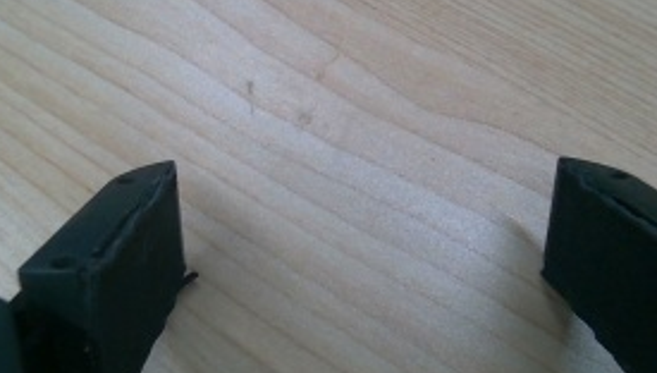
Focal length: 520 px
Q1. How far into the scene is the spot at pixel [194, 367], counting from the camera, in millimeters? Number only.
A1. 97

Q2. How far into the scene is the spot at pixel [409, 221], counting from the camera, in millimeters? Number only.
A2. 110

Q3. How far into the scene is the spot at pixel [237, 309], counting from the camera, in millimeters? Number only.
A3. 101

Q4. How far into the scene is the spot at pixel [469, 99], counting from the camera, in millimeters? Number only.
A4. 124

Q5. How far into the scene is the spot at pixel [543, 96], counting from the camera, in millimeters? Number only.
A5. 125

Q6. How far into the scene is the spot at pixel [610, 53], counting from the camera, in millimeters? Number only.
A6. 131

